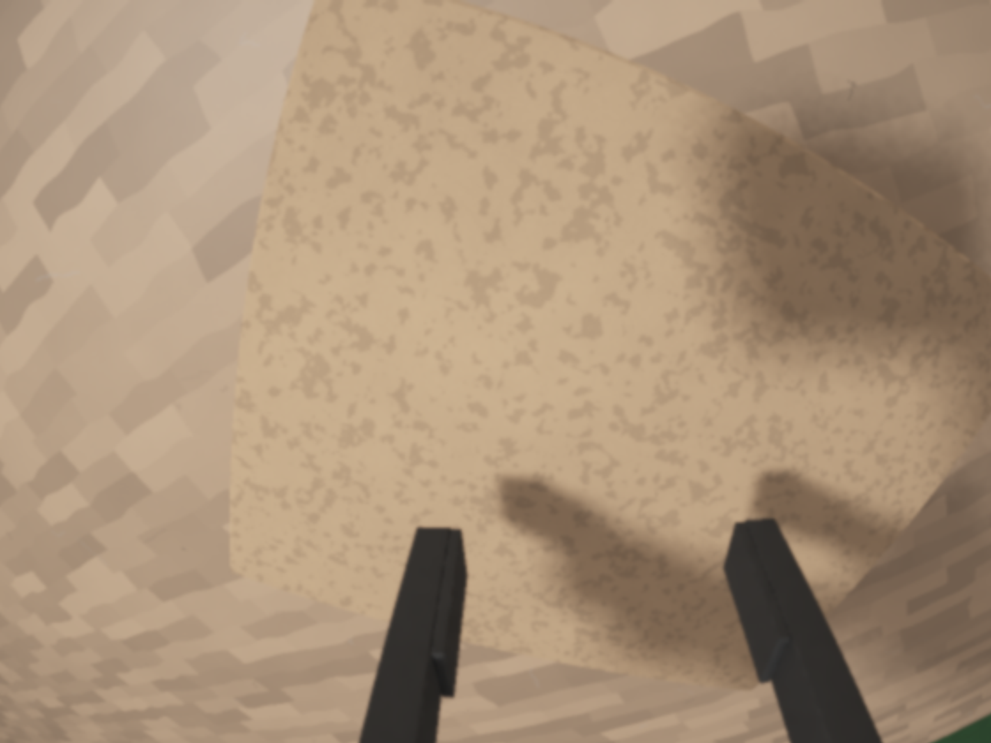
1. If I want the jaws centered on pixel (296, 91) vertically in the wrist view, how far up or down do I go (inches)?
3.0 inches up
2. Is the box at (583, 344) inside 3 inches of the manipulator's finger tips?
yes
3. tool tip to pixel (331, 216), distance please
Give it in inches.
2.9 inches
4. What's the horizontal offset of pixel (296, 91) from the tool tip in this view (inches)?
2.0 inches left
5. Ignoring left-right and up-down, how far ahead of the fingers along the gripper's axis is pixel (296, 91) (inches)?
1.0 inches
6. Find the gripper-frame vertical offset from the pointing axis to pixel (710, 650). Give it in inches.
2.7 inches down
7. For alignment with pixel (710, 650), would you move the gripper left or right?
right
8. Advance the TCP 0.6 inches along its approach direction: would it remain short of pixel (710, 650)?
yes
